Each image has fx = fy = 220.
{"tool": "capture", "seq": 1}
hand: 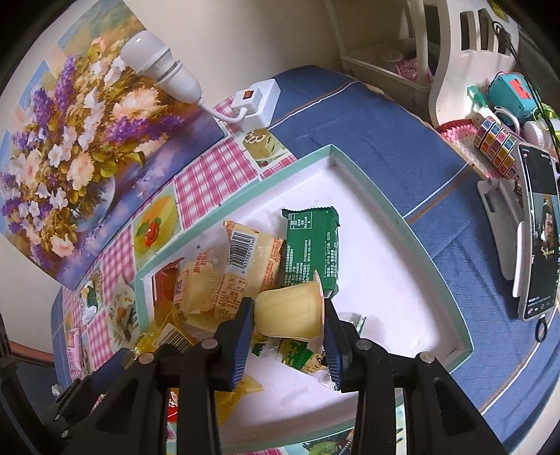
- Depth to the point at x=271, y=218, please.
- The point at x=271, y=218 sits 23 centimetres from the camera.
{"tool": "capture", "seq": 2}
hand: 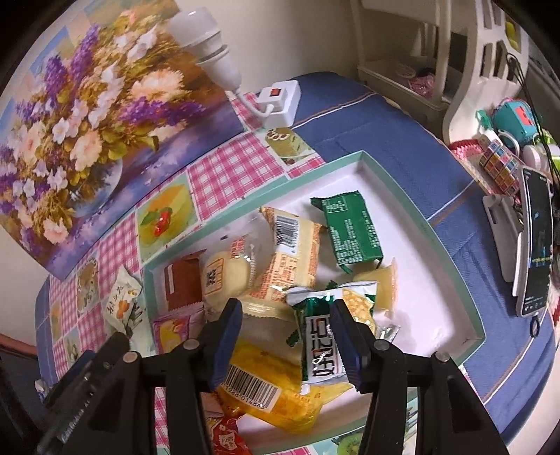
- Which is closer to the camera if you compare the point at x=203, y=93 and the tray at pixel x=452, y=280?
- Measured from the camera, the closer of the point at x=203, y=93 and the tray at pixel x=452, y=280 is the tray at pixel x=452, y=280.
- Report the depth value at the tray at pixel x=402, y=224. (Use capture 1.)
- The distance between the lens and the tray at pixel x=402, y=224 is 15 centimetres.
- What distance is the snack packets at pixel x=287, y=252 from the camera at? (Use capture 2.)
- The range from the camera to the snack packets at pixel x=287, y=252 is 16 centimetres.
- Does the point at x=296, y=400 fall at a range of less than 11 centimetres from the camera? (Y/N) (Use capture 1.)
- N
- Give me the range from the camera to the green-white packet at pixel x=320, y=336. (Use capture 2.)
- The distance between the lens and the green-white packet at pixel x=320, y=336 is 13 centimetres.
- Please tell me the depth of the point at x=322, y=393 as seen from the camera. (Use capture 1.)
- The camera sees the point at x=322, y=393 at a depth of 15 centimetres.
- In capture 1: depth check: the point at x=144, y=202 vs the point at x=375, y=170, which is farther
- Of the point at x=144, y=202 and the point at x=375, y=170, the camera is farther from the point at x=144, y=202.
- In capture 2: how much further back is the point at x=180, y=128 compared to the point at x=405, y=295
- How much farther the point at x=180, y=128 is than the point at x=405, y=295 from the camera: 10 centimetres.
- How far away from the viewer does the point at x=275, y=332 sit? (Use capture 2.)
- The camera's distance to the point at x=275, y=332 comes out to 19 centimetres.
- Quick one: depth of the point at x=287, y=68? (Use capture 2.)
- The range from the camera to the point at x=287, y=68 is 34 centimetres.
